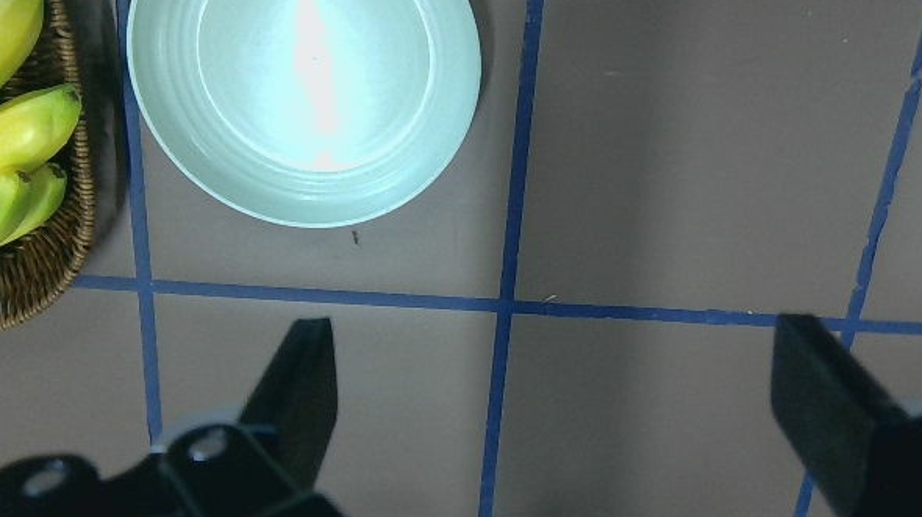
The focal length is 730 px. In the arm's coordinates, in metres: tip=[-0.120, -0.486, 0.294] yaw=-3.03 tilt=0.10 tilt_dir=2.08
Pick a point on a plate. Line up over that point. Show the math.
Plate: pixel (305, 47)
Spot straight below the gripper: (510, 74)
Error right in the picture ≈ -0.119 m
Error up in the picture ≈ 0.020 m
Picture right, in the arm's axes = (cos(yaw), sin(yaw)) = (cos(-3.03), sin(-3.03)) = (-0.994, -0.111)
Picture up, in the arm's axes = (-sin(yaw), cos(yaw)) = (0.111, -0.994)
Move = error right × picture right + error up × picture up = -0.119 × (-0.994, -0.111) + 0.020 × (0.111, -0.994) = (0.121, -0.007) m
New position = tip + move = (-0.120, -0.486) + (0.121, -0.007) = (0.001, -0.493) m
Length of the move = √(0.121² + (-0.007)²) = 0.121 m
Lined up to begin with (within 0.02 m)? 0.121 ≥ 0.02, so no
